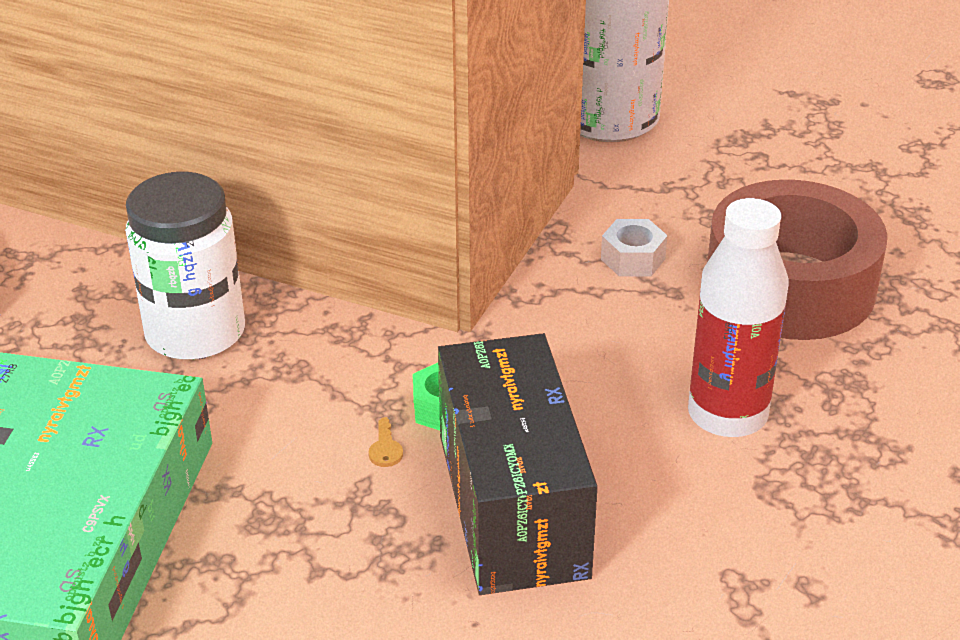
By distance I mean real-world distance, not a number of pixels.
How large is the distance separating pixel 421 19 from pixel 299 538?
0.983ft

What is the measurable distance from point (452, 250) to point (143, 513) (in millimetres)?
262

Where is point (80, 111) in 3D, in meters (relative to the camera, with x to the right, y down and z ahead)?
(-0.266, -0.139, 1.045)

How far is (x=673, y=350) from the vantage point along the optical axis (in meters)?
1.005

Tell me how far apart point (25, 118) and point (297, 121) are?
0.222m

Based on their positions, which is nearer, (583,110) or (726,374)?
(726,374)

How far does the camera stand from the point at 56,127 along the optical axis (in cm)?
106.4

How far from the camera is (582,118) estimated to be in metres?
1.184

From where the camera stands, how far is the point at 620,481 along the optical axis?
91.3 cm

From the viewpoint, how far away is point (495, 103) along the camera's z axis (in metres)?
0.954

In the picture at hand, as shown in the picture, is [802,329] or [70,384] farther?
[802,329]

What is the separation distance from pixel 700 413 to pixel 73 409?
36.6 centimetres

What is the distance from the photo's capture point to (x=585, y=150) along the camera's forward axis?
1.187 meters

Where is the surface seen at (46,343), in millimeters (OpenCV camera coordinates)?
(-279, 15, 1013)

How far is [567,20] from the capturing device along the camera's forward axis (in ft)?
3.411

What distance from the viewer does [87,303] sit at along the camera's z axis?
1045mm

